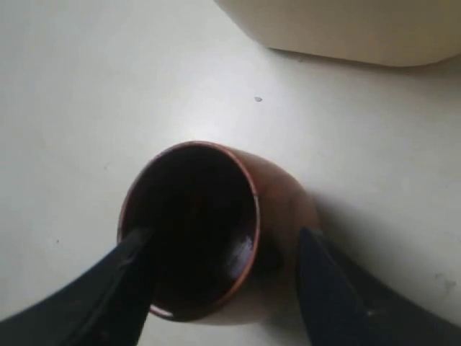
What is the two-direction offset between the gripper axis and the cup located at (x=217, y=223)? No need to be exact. Move the gripper 0.01 meters left and 0.03 meters down.
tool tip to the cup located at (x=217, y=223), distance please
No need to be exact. 0.07 meters away.
